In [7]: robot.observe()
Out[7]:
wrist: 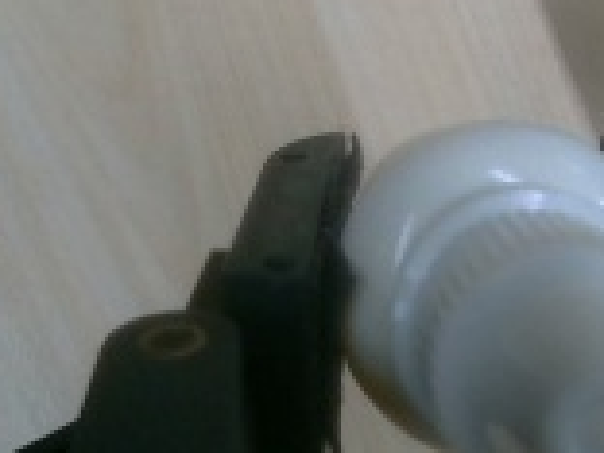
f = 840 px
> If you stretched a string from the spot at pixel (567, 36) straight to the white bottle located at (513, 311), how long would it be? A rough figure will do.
13cm
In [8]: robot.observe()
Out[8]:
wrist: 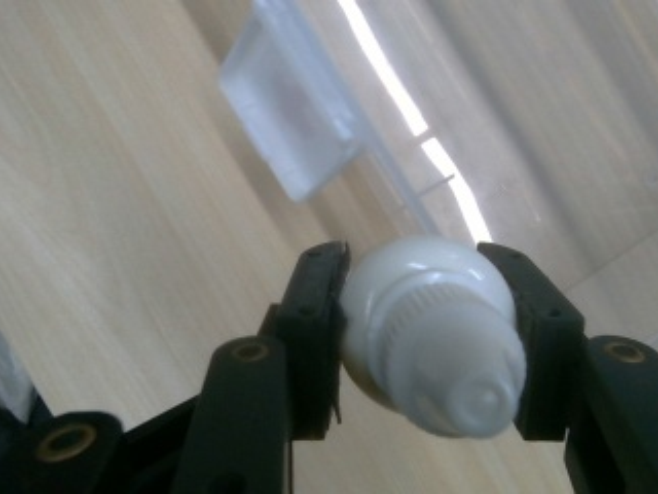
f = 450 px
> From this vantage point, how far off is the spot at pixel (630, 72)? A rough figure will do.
25cm
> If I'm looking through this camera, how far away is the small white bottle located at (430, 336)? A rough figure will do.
7cm
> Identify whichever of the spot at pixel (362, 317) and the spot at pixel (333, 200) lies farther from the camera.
the spot at pixel (333, 200)
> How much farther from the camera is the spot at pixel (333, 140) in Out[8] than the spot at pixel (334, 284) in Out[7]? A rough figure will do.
8cm
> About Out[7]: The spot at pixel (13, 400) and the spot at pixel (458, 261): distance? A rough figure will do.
15cm
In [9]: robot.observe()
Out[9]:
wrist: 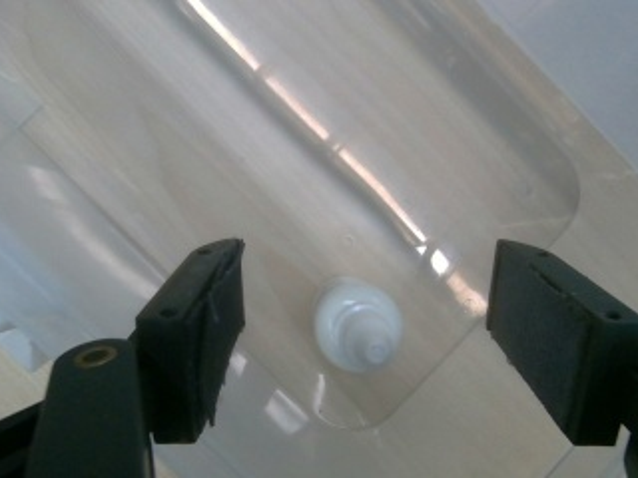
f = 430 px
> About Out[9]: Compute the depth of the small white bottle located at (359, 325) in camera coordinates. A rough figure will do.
19cm
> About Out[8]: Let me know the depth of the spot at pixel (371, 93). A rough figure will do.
25cm
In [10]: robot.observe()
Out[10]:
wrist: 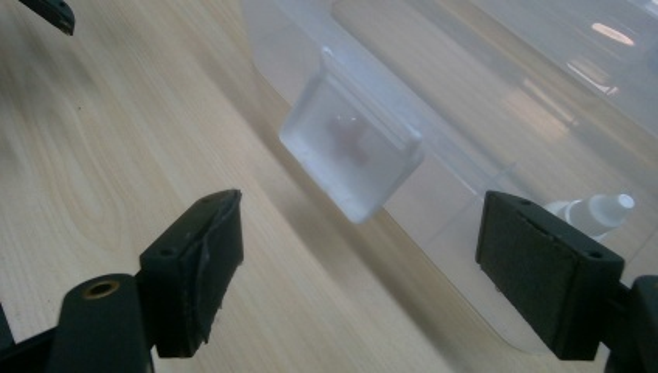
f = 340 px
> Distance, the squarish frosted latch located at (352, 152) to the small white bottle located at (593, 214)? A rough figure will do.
12cm
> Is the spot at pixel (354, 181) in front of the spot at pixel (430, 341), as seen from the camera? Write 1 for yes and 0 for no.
1
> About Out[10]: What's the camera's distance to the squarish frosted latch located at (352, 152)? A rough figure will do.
17cm
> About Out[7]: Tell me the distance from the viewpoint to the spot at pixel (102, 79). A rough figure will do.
19cm
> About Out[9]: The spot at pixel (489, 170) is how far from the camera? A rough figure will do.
21cm
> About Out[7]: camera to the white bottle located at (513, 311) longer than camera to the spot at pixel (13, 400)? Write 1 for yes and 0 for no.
0
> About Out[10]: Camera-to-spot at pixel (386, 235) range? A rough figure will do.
22cm
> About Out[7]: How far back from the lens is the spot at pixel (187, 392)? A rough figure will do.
7cm
